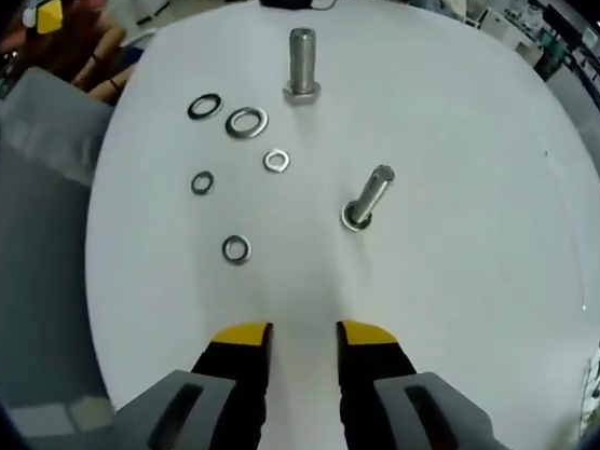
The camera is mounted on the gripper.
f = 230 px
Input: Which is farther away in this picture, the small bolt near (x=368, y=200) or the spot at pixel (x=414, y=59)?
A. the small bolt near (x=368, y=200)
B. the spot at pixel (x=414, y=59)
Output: B
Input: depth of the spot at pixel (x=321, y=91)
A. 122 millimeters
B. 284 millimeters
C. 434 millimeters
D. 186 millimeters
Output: D
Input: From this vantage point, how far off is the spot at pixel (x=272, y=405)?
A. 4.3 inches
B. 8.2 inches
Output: A
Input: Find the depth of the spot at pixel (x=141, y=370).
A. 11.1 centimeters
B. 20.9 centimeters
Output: A
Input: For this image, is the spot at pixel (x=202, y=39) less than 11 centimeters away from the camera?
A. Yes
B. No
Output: B
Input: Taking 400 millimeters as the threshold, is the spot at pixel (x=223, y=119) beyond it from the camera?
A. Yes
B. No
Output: B
